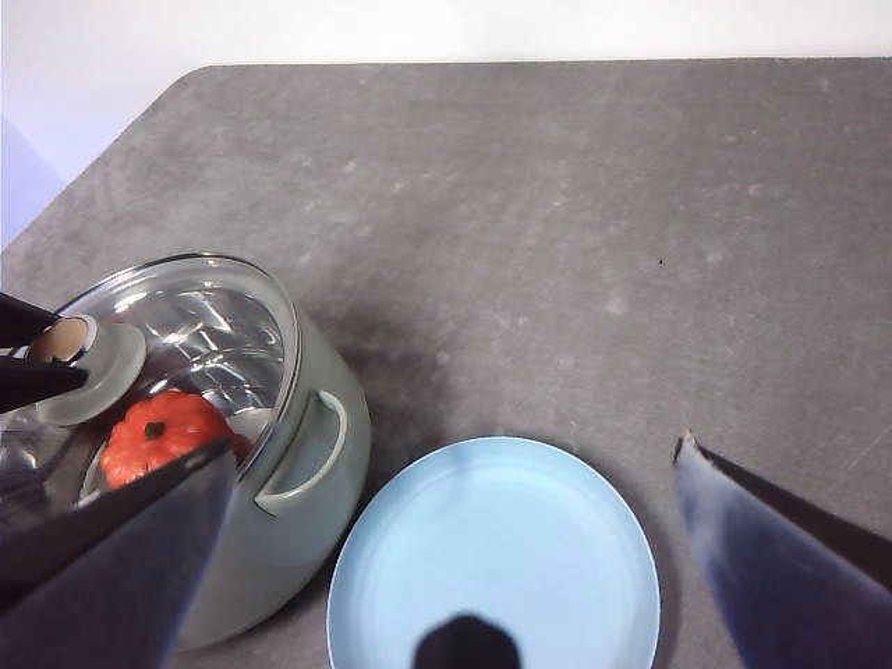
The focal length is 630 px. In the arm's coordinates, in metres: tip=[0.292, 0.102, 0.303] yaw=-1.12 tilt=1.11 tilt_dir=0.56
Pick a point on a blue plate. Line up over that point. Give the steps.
Blue plate: at (499, 530)
Spot straight below the gripper: below the picture
Gap right in the picture ≈ -0.030 m
Gap up in the picture ≈ 0.110 m
Picture right, in the arm's axes = (cos(yaw), sin(yaw)) = (cos(-1.12), sin(-1.12)) = (0.436, -0.900)
Picture up, in the arm's axes = (-sin(yaw), cos(yaw)) = (0.900, 0.436)
Move = gap right × picture right + gap up × picture up = -0.030 × (0.436, -0.900) + 0.110 × (0.900, 0.436) = (0.086, 0.075) m
New position = tip + move = (0.292, 0.102) + (0.086, 0.075) = (0.378, 0.177) m
Length of the move = √(0.086² + 0.075²) = 0.114 m
Lined up already (within 0.02 m)? 0.114 ≥ 0.02, so no
